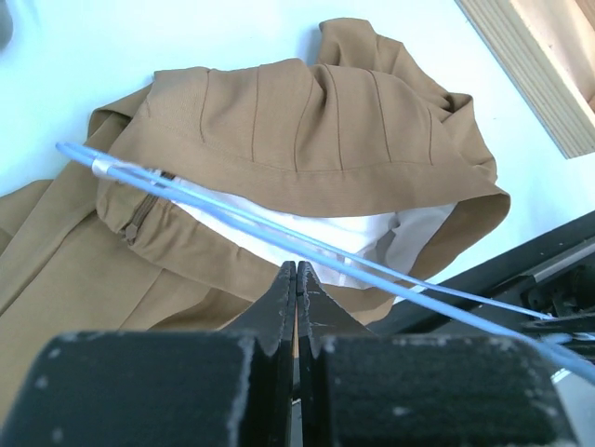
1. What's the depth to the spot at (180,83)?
Estimated at 0.265 m.
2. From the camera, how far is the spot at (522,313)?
About 0.442 m.
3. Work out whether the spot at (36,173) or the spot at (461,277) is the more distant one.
Farther: the spot at (461,277)
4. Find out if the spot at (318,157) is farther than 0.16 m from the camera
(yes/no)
yes
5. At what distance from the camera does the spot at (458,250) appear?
The camera is 0.314 m from the spot at (458,250).
